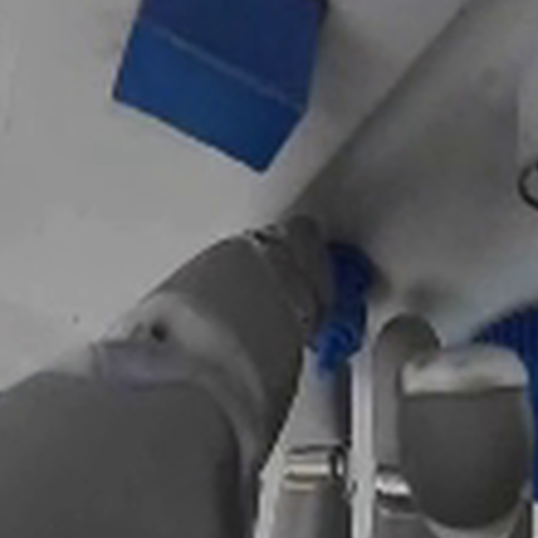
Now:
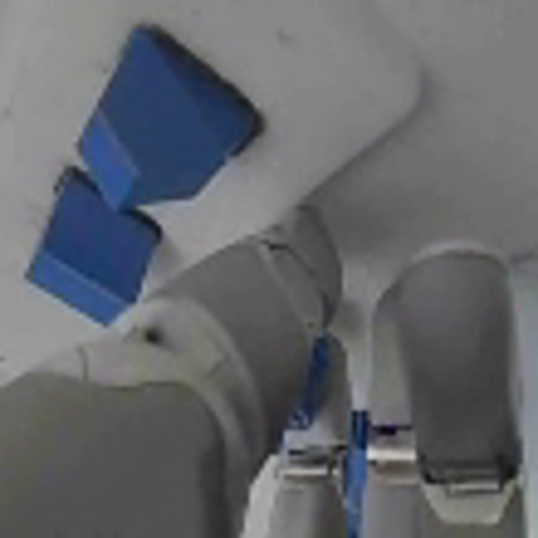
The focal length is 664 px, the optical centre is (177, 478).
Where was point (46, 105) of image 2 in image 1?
out of view
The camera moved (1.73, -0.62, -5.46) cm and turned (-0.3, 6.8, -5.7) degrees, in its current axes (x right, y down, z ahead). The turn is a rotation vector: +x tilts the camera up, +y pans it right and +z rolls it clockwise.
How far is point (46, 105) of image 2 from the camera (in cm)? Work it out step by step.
In image 1: out of view, so can't triangulate
Estimated depth ≈ 10.9 cm
